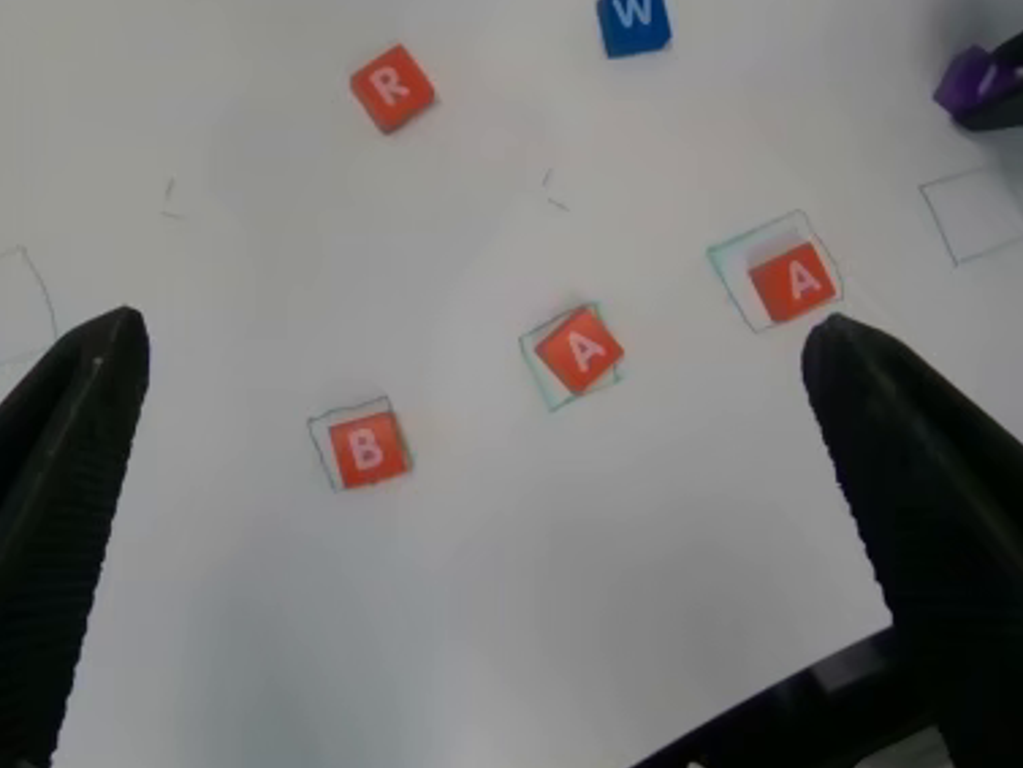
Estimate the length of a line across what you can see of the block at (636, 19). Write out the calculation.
Physical size ≈ 3.4 cm
Opposite edges: (600, 27), (666, 13)
Size in pixels = sqrt((666 - 600)^2 + (27 - 13)^2) = 67 px
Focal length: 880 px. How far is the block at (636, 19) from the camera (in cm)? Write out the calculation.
Depth = focal length * physical size / size in pixels = 880 * 3.4 / 67 = 44.7 cm
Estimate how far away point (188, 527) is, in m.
0.409
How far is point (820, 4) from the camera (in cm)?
46.1
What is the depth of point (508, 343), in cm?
43.0
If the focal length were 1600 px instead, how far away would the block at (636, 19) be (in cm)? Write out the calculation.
Depth = focal length * physical size / size in pixels = 1600 * 3.4 / 67 = 81.2 cm
